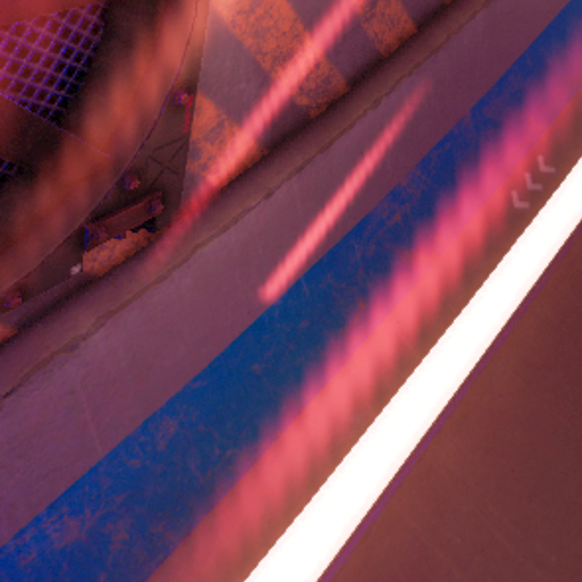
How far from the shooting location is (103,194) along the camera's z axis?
562 centimetres

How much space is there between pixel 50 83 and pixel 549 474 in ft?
28.8

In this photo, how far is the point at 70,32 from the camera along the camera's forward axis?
490 cm

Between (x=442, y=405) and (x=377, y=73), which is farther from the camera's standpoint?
(x=442, y=405)

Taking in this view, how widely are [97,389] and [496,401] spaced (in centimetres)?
621

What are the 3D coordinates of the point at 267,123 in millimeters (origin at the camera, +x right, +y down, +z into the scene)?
(-327, -2358, 8482)

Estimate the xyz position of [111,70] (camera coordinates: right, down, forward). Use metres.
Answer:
(-1.60, -1.98, 5.37)

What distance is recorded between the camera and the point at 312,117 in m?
9.11

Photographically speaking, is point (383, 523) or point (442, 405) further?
point (442, 405)

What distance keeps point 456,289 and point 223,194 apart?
4719 millimetres

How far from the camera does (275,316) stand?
929cm

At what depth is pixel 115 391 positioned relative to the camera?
771 centimetres

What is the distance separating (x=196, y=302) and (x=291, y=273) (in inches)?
65.8

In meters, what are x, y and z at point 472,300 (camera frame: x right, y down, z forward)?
(3.28, 0.08, 11.55)

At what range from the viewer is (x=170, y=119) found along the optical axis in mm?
5565

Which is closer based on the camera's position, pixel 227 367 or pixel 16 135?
pixel 16 135

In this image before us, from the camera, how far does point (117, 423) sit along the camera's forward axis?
7.90m

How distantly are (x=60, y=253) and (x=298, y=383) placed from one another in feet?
15.7

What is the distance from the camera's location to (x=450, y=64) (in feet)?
33.5

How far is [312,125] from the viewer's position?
9068 millimetres

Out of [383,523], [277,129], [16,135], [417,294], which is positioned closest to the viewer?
[16,135]

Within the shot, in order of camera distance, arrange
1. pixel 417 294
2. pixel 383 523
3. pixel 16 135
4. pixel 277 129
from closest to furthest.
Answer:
pixel 16 135, pixel 277 129, pixel 383 523, pixel 417 294

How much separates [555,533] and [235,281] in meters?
5.71
